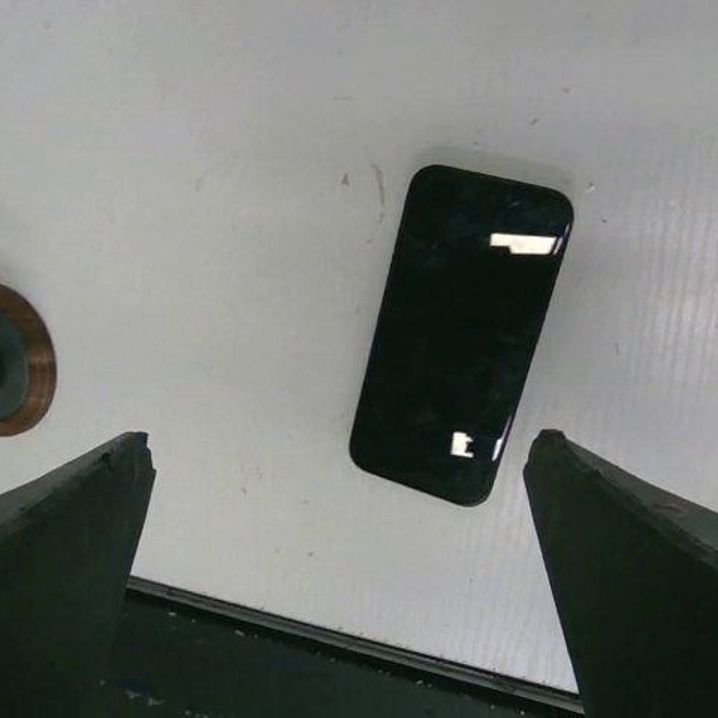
Would the phone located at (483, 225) be cut away before the middle if you cropped the photo bit by bit from its left side?
=> No.
Hooking the phone and towing it leftward across the picture would take it which way, away from the centre or toward the centre?
=> Toward the centre.
